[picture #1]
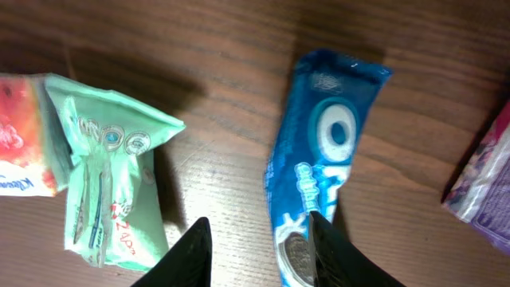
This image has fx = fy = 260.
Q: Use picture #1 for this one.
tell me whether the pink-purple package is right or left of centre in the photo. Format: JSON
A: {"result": "right"}
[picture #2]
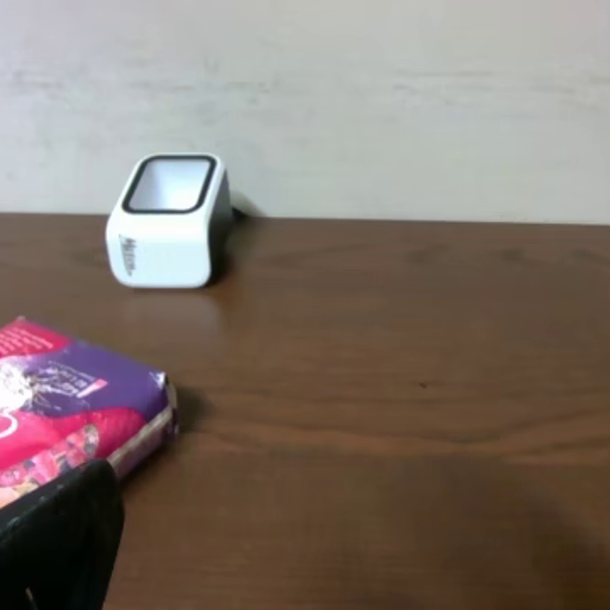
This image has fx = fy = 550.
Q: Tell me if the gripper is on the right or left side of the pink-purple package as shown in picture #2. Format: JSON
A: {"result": "right"}
